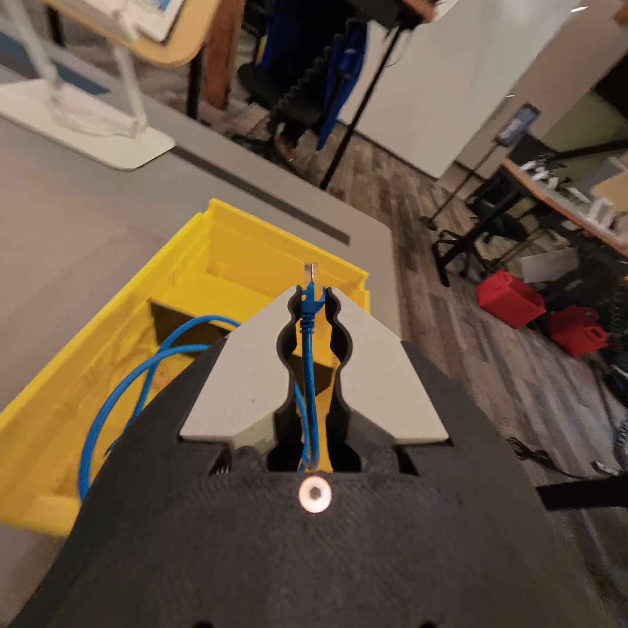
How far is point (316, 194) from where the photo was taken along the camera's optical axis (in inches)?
26.24

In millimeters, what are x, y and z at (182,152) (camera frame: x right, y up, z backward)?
(-262, 322, -524)

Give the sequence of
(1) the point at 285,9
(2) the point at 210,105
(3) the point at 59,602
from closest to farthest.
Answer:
(3) the point at 59,602
(1) the point at 285,9
(2) the point at 210,105

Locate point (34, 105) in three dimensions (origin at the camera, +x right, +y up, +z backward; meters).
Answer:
(-0.442, 0.330, -0.417)

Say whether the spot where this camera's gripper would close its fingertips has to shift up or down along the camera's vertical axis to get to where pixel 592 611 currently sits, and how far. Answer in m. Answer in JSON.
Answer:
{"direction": "down", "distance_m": 0.061}

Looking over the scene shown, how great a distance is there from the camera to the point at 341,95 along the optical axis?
179.8 centimetres

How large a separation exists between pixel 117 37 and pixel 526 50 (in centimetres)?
493.3

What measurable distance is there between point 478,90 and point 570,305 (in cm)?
304.7

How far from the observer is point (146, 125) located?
18.79 inches

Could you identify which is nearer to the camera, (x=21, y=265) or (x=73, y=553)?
(x=73, y=553)

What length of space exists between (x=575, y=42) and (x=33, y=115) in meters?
7.53

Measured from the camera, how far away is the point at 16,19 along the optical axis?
363 mm

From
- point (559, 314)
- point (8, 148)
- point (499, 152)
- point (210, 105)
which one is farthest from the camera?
point (499, 152)

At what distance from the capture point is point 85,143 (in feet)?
1.36

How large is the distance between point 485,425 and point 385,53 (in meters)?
2.10

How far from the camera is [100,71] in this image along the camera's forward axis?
57.4cm

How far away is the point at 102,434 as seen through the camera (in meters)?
0.22

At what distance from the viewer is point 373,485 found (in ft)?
0.17

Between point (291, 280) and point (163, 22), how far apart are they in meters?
0.36

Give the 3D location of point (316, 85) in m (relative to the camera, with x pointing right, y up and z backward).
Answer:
(0.014, 1.521, -1.752)

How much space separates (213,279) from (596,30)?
25.167 feet

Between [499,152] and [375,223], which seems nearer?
[375,223]

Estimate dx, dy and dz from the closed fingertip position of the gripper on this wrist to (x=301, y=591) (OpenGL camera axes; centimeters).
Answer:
(-0.2, -5.6, 11.4)

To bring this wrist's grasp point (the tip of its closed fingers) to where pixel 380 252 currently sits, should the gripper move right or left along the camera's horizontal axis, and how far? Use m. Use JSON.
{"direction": "right", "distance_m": 0.157}

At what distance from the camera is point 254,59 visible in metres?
1.65

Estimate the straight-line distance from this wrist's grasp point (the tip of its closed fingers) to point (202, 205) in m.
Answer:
0.40
